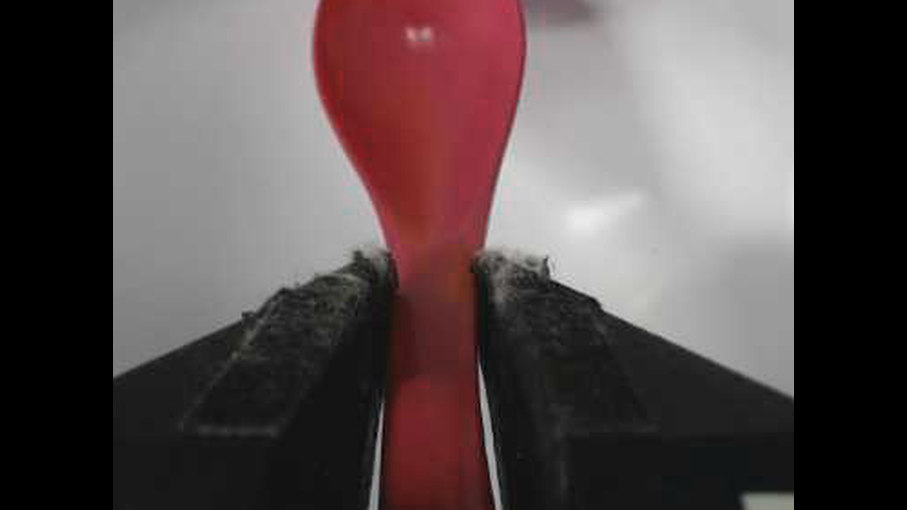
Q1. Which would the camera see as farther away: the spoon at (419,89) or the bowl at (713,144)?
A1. The bowl.

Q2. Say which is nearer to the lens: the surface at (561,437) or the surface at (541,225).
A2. The surface at (561,437).

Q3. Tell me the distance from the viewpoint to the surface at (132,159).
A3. Around 8.3 inches.

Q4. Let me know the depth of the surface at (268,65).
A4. Around 8.6 inches.

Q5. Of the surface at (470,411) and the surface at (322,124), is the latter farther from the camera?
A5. Yes.

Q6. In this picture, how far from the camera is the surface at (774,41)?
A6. Around 7.4 inches.

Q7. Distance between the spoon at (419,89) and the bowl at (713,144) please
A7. Around 2.4 inches.

